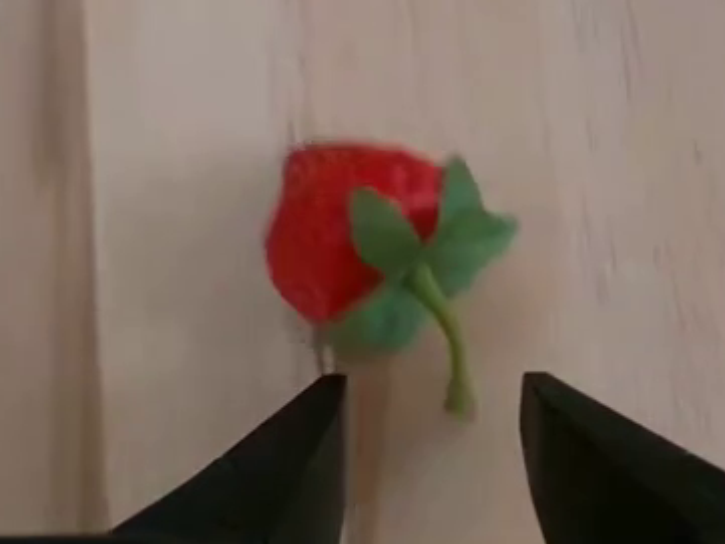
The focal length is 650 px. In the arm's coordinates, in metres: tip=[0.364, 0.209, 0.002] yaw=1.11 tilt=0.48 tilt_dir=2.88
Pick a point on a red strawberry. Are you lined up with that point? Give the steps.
Red strawberry: pixel (352, 235)
Where the gripper would land: (444, 396)
Error right in the picture: about -0.012 m
Error up in the picture: about 0.023 m
Picture right, in the arm's axes = (cos(yaw), sin(yaw)) = (cos(1.11), sin(1.11)) = (0.445, 0.896)
Picture up, in the arm's axes = (-sin(yaw), cos(yaw)) = (-0.896, 0.445)
Move = error right * picture right + error up * picture up = -0.012 * (0.445, 0.896) + 0.023 * (-0.896, 0.445) = (-0.026, -0.001) m
Target = tip + move = (0.364, 0.209) + (-0.026, -0.001) = (0.338, 0.208) m
Distance to move = sqrt((-0.026)^2 + (-0.001)^2) = 0.026 m
Lined up (within 0.02 m)? 0.026 >= 0.02, so no
